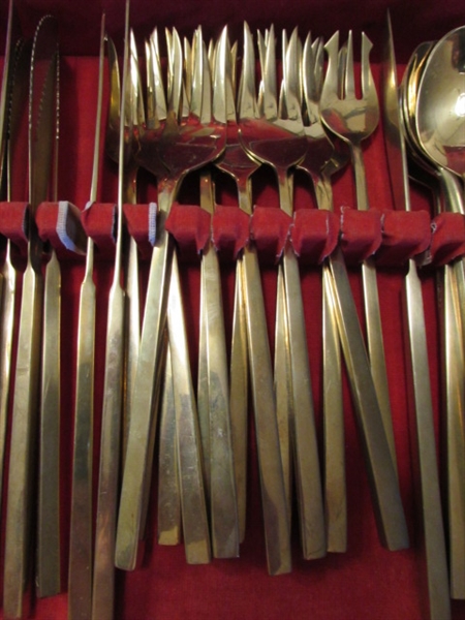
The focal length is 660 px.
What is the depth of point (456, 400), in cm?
23.8
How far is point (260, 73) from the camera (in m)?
0.30
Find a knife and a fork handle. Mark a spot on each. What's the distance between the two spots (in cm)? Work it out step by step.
Knife: at (49, 404), depth ≈ 22.3 cm
Fork handle: at (369, 414), depth ≈ 22.6 cm
Gap in the image plane ≈ 10.8 cm
Depth gap = 22.6 − 22.3 = 0.3 cm
Straight-line distance = √(gap in the image plane² + depth gap²) = √(10.8² + 0.3²) = 10.8 cm
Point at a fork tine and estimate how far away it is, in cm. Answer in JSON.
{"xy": [247, 79], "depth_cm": 28.9}
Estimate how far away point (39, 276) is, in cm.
24.0
